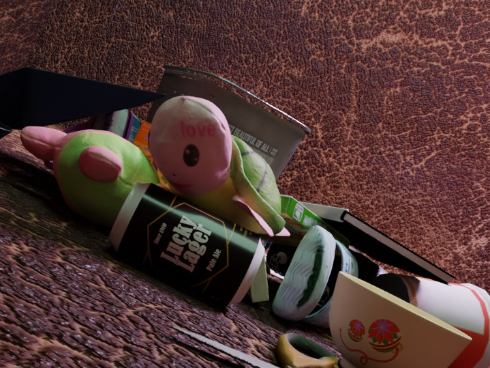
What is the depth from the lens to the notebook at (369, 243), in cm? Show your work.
Edges: (317, 204), (444, 283)
Physical size parallel to the image plane ≈ 19.1 cm
Size in the image = √((444 − 317)² + (283 − 204)²) = 150 px
Focal length ≈ 630 px
Depth = focal length × physical size ÷ size in the image = 630 × 19.1 ÷ 150 = 80.2 cm
